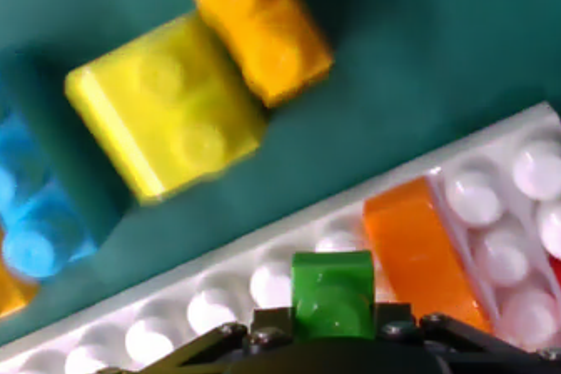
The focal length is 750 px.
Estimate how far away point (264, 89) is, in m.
0.301
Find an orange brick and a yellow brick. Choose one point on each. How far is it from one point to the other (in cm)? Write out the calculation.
Orange brick: at (414, 252), depth: about 32.5 cm
Yellow brick: at (171, 112), depth: about 31.4 cm
Offset in the image plane: about 11.9 cm
Depth offset = 32.5 - 31.4 = 1.1 cm
Distance = sqrt(offset in the image plane^2 + depth offset^2) = sqrt(11.9^2 + 1.1^2) = 12.0 cm
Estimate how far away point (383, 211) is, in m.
0.326
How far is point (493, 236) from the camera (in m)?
0.336
